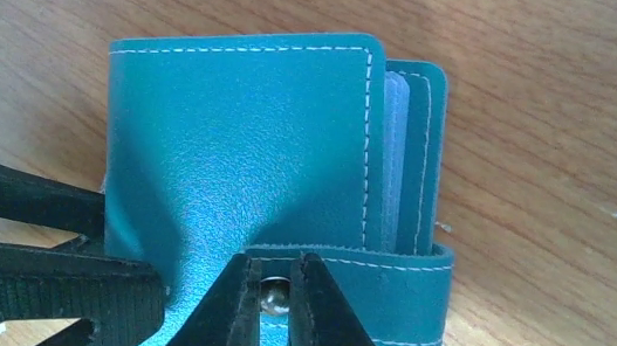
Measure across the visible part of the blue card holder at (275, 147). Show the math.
Real size ≈ 7.6 cm
Edges: (106, 216), (434, 207)
Size in pixels = √((434 - 106)² + (216 - 207)²) = 328 px
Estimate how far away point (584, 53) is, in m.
0.096
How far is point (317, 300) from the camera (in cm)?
7.0
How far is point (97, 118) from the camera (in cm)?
13.6
